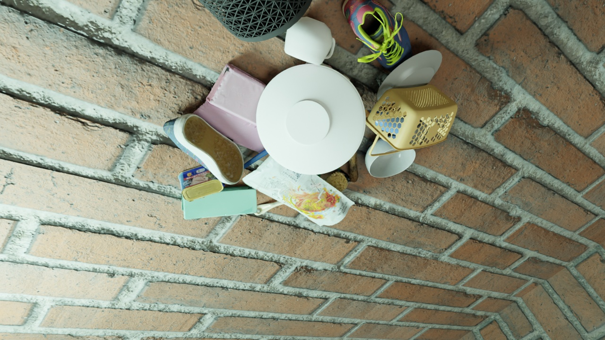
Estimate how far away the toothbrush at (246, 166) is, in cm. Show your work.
Edges: (225, 187), (266, 150)
Actual size across the line of sight ≈ 13.3 cm
Apparent size = √((266 − 225)² + (187 − 150)²) = 55 px
Focal length ≈ 430 px
Distance from the camera = focal length × actual size / apparent size = 430 × 13.3 / 55 = 104.0 cm
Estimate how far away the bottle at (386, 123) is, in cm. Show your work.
Edges: (366, 116), (406, 116)
Actual size across the line of sight ≈ 9.9 cm
Apparent size = 406 − 366 = 40 px
Distance from the camera = focal length × actual size / apparent size = 430 × 9.9 / 40 = 106.4 cm
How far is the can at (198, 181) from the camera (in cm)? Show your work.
Edges: (182, 196), (222, 183)
Actual size across the line of sight ≈ 10.1 cm
Apparent size = √((222 − 182)² + (196 − 183)²) = 42 px
Distance from the camera = focal length × actual size / apparent size = 430 × 10.1 / 42 = 103.4 cm
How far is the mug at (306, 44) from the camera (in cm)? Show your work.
Edges: (286, 32), (334, 50)
Actual size across the line of sight ≈ 10.0 cm
Apparent size = √((334 − 286)² + (50 − 32)²) = 51 px
Distance from the camera = focal length × actual size / apparent size = 430 × 10.0 / 51 = 84.3 cm
